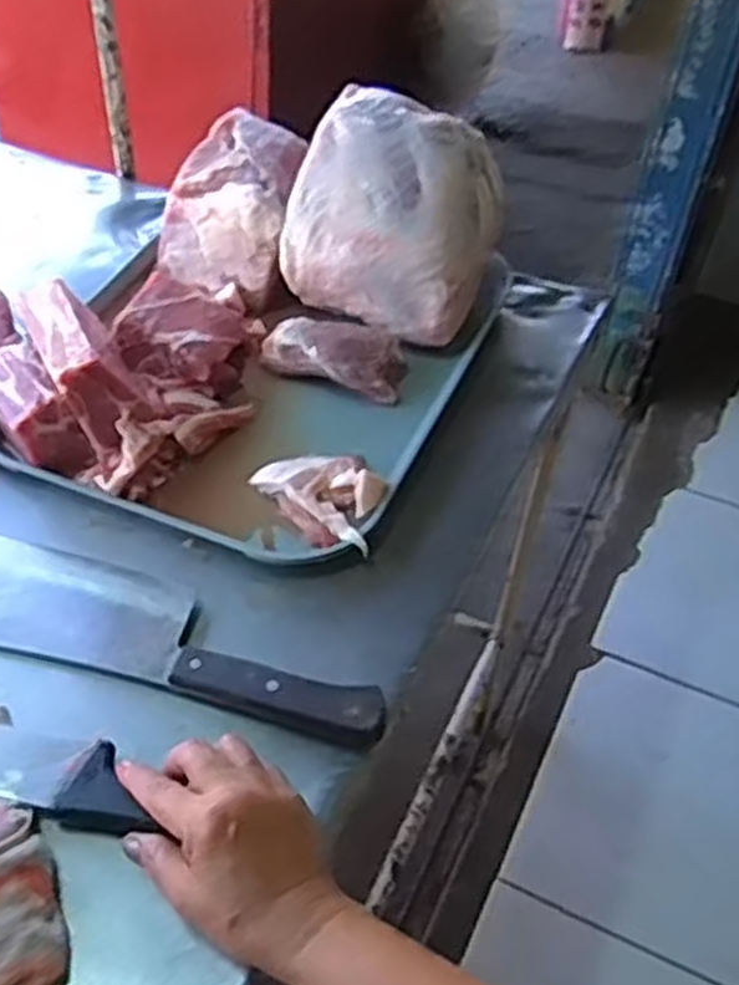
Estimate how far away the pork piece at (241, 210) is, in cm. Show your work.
Edge pixels: (246, 110), (210, 290)
Real span: about 16.8 cm
Apparent span = sqrt((246 - 210)^2 + (290 - 110)^2) = 184 px
Focal length: about 960 px
Depth = focal length * real span / apparent span = 960 * 16.8 / 184 = 87.7 cm
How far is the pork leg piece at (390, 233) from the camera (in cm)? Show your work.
Edge pixels: (435, 109), (357, 320)
Real span: about 19.2 cm
Apparent span = sqrt((435 - 357)^2 + (320 - 109)^2) = 225 px
Depth = focal length * real span / apparent span = 960 * 19.2 / 225 = 81.9 cm
